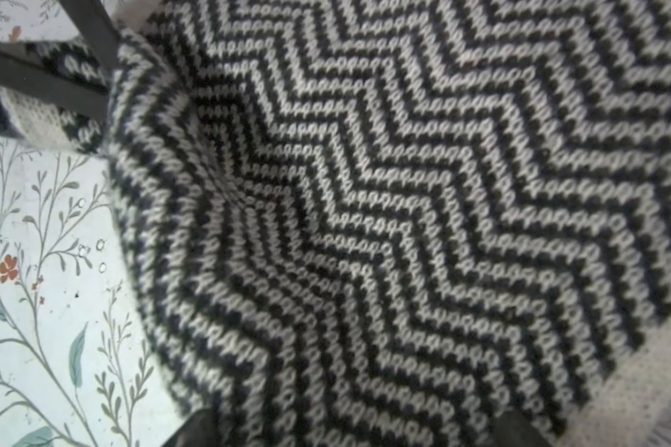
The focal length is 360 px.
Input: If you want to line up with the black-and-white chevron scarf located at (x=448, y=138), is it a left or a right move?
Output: right
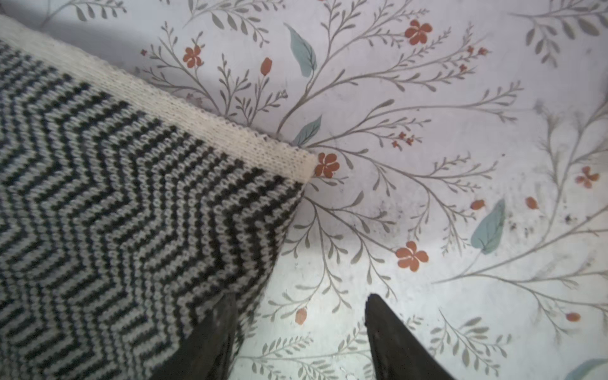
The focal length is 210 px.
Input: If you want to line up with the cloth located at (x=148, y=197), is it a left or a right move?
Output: left
